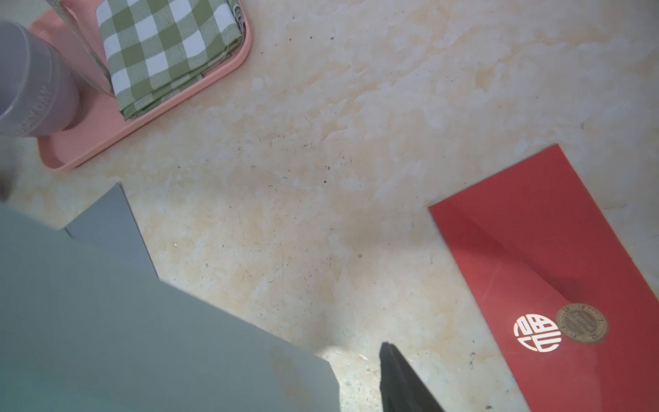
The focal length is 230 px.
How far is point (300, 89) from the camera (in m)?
0.238
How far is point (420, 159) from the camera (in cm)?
20.7
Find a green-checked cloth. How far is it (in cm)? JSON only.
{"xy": [165, 40], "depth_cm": 26.1}
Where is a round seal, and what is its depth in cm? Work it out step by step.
Position in the image: (582, 323)
Endpoints: (576, 340), (588, 305)
Span in pixels = √((588 - 576)² + (340 - 305)²) = 37 px
Physical span ≈ 2.6 cm
Distance from the camera = focal length × physical span / span in pixels = 230 × 2.6 / 37 = 16.2 cm
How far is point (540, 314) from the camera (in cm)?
17.7
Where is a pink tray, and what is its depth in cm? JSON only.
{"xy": [101, 127], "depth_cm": 27.9}
